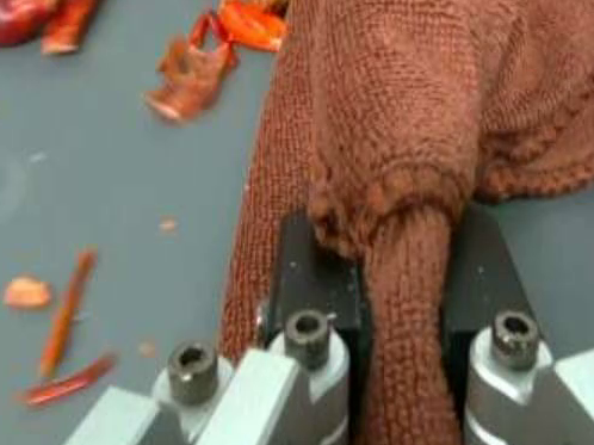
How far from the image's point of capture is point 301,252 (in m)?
0.114

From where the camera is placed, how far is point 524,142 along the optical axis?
0.146 m

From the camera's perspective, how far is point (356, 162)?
111 millimetres

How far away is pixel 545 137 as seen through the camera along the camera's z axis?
0.149 metres

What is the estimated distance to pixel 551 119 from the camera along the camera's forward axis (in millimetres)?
147
